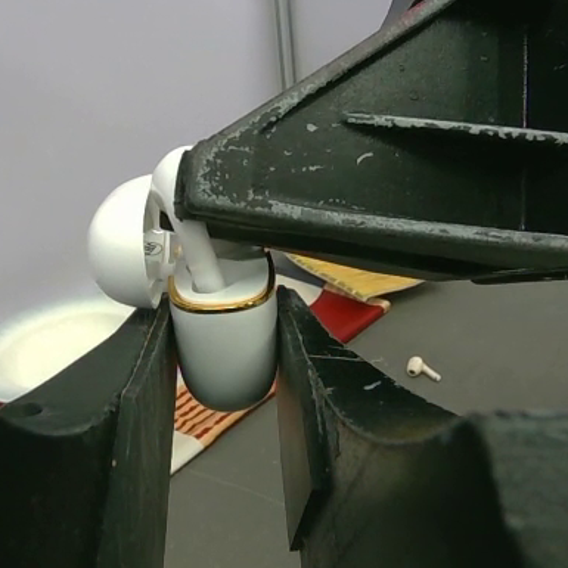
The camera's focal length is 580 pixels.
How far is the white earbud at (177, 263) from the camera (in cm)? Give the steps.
Actual size: about 5.3 cm
Edges: (120, 188), (271, 384)
Size in pixels = sqrt((271 - 120)^2 + (384 - 188)^2) = 247 px
Depth = focal length * actual size / size in pixels = 580 * 5.3 / 247 = 12.4 cm
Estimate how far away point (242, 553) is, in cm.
38.2
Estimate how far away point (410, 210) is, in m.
0.118
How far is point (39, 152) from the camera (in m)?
0.743
